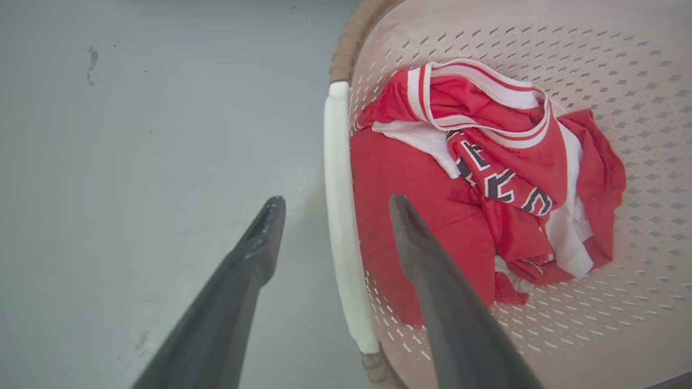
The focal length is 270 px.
farther one between point (173, 240) and point (449, 46) = point (173, 240)
nearer to lens (point (566, 109) / point (423, 117)) = point (423, 117)
straight-line distance point (566, 109) to point (208, 164) (cm) = 39.9
nearer the camera, point (532, 346) or point (65, 68) = point (532, 346)
point (208, 164) distance from lens (cm) = 30.1
true distance point (173, 240) to point (65, 68) (cm) = 25.6
